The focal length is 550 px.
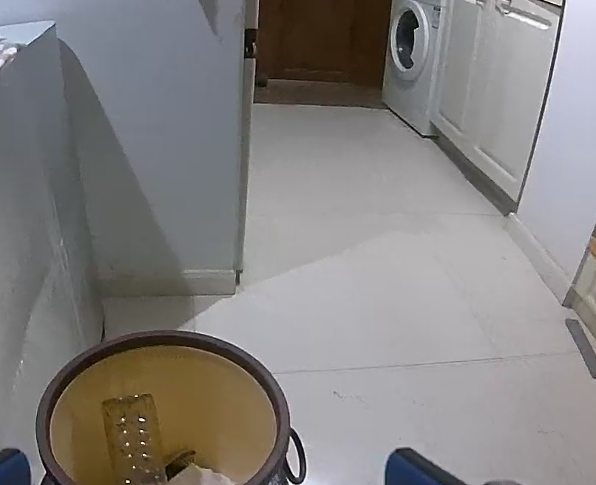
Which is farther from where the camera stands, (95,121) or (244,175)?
(244,175)

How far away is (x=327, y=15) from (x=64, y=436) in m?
3.092

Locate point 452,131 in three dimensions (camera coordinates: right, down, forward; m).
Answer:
(0.722, -0.523, 2.470)

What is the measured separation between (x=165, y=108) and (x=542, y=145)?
4.220 ft

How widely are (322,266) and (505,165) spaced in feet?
3.038

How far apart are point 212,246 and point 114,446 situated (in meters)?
0.901

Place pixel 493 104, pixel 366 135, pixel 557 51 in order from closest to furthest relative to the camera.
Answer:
pixel 557 51
pixel 493 104
pixel 366 135

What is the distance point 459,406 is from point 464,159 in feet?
4.851

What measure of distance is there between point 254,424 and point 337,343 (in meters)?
0.814

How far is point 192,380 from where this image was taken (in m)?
0.614

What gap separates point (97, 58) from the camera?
111.3 cm

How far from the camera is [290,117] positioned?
281.4 cm

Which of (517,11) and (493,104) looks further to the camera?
(493,104)

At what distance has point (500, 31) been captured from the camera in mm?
1979

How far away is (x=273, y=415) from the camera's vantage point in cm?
52.5

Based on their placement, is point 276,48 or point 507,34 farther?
point 276,48

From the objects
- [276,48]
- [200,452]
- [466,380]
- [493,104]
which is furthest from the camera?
[276,48]

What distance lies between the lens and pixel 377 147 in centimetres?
257.8

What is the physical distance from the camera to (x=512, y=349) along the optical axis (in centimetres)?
142.9

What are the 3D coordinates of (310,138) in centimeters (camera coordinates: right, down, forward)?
(6.4, -48.6, 256.9)

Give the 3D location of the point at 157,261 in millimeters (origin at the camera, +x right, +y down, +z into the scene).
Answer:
(-366, 45, 1408)

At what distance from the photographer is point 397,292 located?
1598 millimetres

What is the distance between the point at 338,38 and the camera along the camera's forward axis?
126.90 inches
